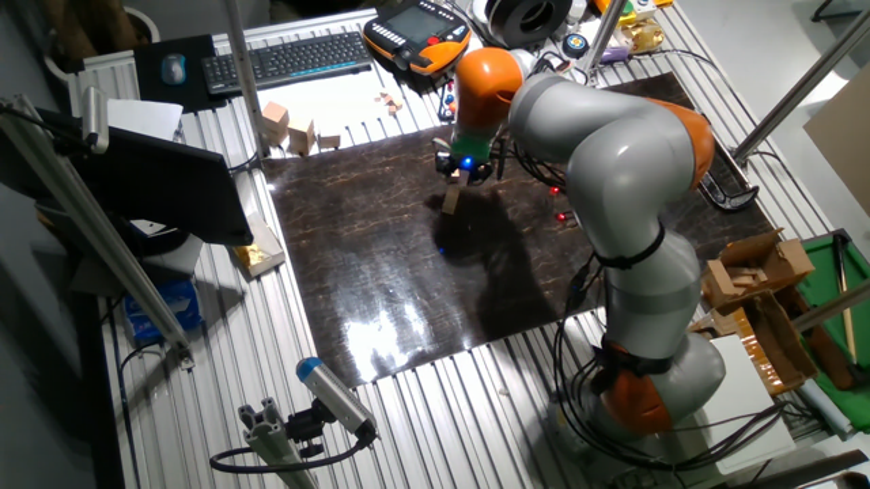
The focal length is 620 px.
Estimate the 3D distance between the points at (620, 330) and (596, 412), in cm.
15.7
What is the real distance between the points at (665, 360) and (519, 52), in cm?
61.3
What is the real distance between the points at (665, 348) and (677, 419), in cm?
12.5
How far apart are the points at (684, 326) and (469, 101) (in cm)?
53.6
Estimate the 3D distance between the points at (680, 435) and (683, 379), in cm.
9.8
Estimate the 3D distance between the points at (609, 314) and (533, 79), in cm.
39.6
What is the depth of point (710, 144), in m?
0.840
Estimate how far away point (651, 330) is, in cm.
91.0
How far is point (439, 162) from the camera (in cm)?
141.4
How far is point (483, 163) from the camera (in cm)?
139.9
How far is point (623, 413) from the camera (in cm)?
95.5
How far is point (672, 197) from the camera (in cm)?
84.0
